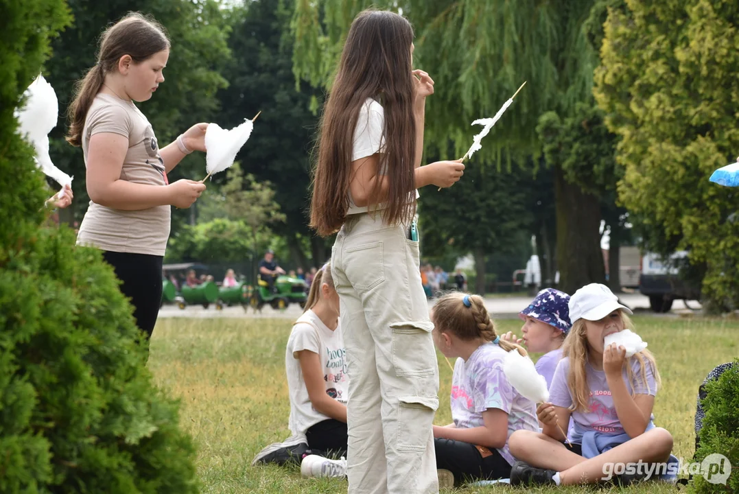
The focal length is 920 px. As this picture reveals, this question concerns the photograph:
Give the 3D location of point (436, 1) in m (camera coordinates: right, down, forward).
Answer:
(1.33, -4.87, 18.33)

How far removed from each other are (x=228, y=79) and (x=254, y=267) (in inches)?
552

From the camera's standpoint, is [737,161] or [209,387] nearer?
[737,161]

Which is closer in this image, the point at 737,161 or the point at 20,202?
the point at 20,202

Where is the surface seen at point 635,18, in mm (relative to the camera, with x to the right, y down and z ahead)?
(4889, -4213, 17000)

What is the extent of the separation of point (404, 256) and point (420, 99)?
2.08ft

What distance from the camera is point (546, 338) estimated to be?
16.6 ft

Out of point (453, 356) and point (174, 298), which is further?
point (174, 298)

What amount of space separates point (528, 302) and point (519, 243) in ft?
39.6

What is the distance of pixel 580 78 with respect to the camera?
18000 millimetres

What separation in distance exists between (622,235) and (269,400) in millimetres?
36582

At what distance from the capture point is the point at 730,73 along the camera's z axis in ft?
51.7

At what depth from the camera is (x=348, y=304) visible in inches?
137

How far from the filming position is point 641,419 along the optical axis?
4223mm

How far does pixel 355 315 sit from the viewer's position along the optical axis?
3455 mm

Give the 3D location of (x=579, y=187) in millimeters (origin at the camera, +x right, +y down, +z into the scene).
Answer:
(4626, -1308, 20344)

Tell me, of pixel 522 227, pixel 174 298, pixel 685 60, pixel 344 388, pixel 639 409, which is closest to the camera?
pixel 639 409

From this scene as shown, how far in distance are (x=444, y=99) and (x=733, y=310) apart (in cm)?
699

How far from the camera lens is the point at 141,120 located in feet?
11.7

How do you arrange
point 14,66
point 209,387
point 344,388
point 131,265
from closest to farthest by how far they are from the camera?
point 14,66
point 131,265
point 344,388
point 209,387

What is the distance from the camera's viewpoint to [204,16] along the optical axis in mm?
25359

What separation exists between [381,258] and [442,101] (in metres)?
15.6

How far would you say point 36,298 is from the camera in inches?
68.2
